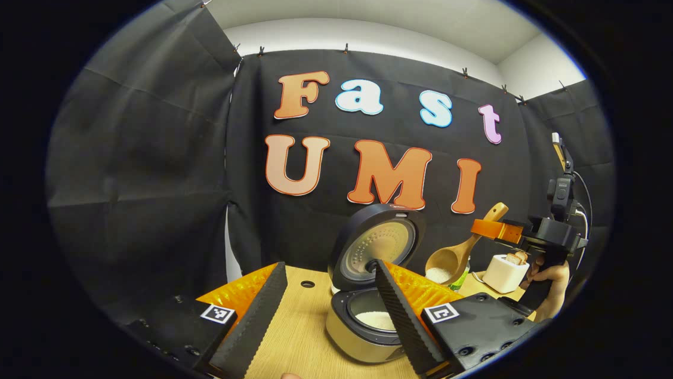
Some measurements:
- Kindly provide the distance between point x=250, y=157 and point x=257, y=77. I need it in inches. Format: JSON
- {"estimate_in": 22.6}
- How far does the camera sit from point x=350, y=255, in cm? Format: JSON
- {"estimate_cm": 40.1}
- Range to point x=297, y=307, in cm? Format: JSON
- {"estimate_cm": 52.2}
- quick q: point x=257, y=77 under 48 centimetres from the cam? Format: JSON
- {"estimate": false}
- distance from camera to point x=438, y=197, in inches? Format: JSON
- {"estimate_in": 31.6}
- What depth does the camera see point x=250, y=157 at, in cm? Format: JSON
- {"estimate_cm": 91.8}
